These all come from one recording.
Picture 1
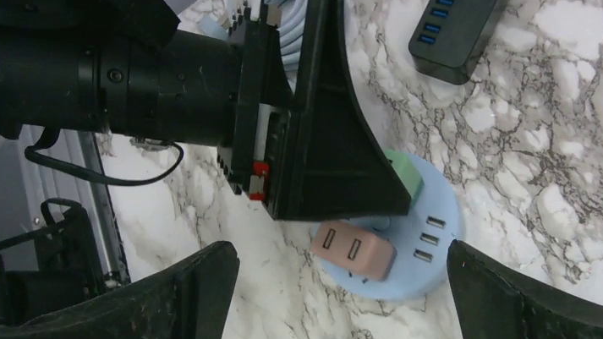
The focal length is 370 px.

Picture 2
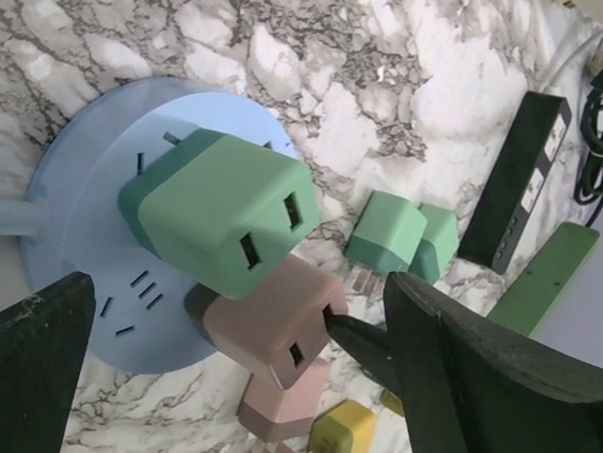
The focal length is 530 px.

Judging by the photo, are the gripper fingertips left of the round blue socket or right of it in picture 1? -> left
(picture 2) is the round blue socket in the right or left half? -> left
